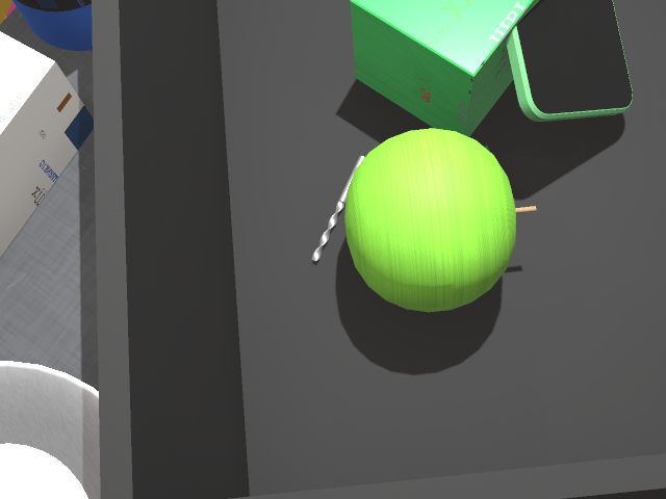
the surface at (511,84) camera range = 51 centimetres.
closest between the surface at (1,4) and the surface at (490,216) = The surface at (490,216).
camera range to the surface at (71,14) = 50 centimetres.
